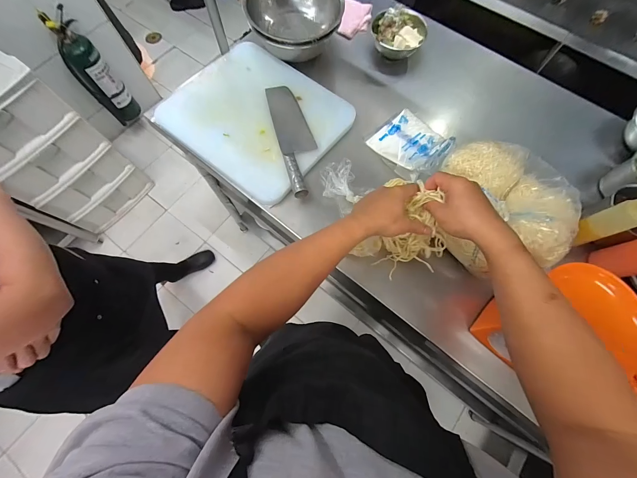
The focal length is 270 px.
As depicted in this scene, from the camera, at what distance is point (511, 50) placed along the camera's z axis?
184.5 cm

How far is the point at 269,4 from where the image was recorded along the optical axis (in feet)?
2.33

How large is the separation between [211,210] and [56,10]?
1077 millimetres

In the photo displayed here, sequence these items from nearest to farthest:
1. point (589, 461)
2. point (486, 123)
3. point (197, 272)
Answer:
point (589, 461)
point (486, 123)
point (197, 272)

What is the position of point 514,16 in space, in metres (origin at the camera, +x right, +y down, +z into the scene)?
(0.952, -1.080, 1.310)

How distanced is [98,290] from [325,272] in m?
0.52

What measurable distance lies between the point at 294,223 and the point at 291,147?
0.18m

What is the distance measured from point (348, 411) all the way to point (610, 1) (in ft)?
5.90

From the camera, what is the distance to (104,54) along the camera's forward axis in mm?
1384

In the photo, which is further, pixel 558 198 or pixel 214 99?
pixel 214 99

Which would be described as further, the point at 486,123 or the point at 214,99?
the point at 486,123

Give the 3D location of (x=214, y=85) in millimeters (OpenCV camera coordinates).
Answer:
(-265, -391, 689)

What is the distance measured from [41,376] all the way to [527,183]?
3.264 feet

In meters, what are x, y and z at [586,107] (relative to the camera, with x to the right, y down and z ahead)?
(0.722, -0.353, 0.728)

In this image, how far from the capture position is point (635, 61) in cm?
119.9

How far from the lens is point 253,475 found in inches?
7.17

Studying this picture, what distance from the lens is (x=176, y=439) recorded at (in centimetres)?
18.9

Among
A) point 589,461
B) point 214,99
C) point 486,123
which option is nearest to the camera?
point 589,461

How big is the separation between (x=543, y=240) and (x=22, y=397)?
3.157ft

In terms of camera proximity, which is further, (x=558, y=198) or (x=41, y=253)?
(x=558, y=198)

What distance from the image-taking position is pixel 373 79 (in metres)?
0.78

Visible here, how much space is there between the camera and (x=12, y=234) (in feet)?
1.35

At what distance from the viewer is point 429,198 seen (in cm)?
43.3
